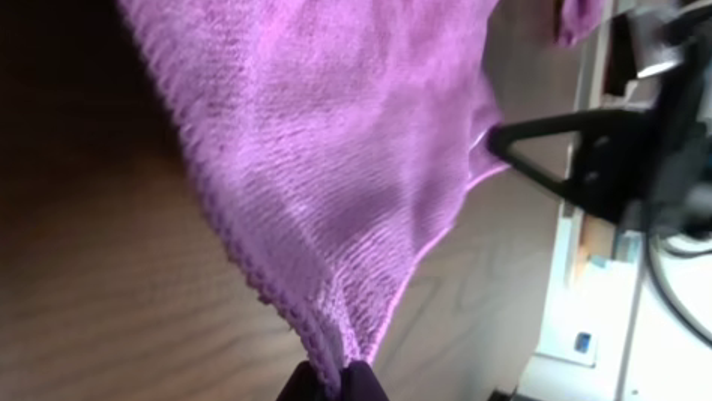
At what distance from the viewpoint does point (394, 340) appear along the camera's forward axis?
0.942 ft

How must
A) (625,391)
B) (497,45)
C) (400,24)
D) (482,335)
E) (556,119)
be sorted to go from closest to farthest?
(400,24)
(556,119)
(497,45)
(482,335)
(625,391)

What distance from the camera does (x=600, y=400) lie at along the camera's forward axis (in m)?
3.618

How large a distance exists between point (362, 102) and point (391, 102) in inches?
1.02

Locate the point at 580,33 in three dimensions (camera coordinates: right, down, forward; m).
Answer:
(0.272, -0.202, 0.610)

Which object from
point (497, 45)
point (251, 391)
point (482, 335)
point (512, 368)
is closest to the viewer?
point (251, 391)

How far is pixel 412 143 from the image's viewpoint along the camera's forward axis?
23.6 centimetres

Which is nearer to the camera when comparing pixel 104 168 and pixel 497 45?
pixel 104 168

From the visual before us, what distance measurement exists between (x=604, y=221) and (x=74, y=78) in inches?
11.08

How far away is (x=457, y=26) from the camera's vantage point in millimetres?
265

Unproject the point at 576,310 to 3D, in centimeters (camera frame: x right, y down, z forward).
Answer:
(164.2, 82.2, 371.7)

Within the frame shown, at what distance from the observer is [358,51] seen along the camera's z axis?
0.614 feet

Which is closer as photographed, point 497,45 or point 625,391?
point 497,45

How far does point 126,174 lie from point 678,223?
0.288 meters

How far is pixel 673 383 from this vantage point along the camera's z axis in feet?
11.231

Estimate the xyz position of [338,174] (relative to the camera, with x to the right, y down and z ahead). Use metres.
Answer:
(-0.007, -0.009, 0.180)

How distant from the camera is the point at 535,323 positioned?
33.00 inches

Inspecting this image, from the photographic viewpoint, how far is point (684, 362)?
340.0 cm

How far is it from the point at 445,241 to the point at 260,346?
197mm

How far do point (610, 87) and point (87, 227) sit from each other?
1.308 m

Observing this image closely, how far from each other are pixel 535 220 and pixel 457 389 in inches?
12.35

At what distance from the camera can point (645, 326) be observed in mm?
3509

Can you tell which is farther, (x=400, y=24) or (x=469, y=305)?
(x=469, y=305)
